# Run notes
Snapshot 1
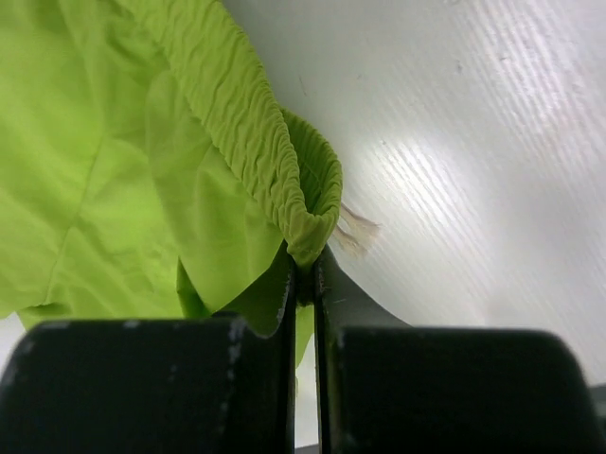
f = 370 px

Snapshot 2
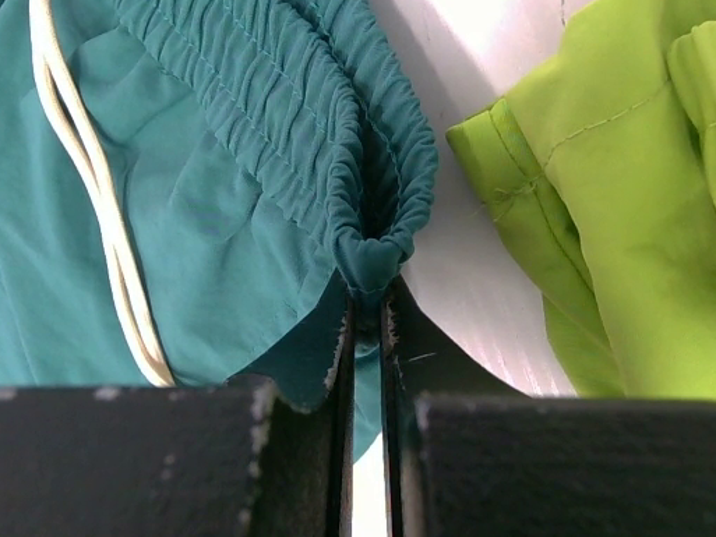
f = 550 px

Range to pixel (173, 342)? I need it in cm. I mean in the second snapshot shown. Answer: 22.3 cm
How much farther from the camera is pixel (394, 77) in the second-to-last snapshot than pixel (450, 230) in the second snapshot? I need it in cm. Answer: 4.0 cm
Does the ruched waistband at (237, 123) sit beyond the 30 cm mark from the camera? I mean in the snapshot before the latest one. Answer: no
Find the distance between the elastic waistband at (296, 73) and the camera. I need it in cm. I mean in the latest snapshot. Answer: 16.1 cm
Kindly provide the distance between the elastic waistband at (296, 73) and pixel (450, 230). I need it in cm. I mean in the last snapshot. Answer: 6.5 cm
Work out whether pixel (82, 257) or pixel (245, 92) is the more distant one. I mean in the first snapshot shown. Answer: pixel (82, 257)
